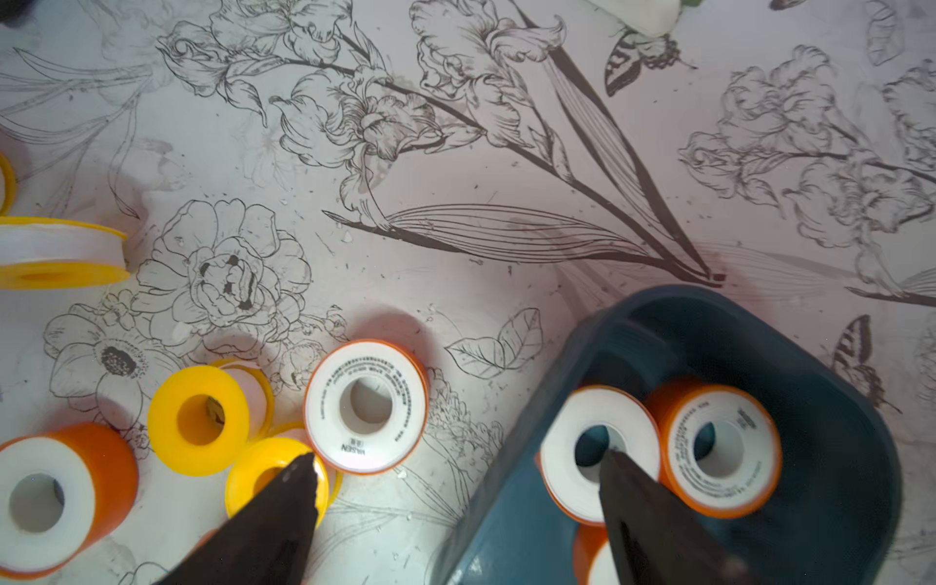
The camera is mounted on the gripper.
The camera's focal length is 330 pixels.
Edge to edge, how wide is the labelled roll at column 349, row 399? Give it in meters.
Looks like 0.068 m.
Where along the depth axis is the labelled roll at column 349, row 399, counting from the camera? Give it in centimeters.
Around 20.4 cm.
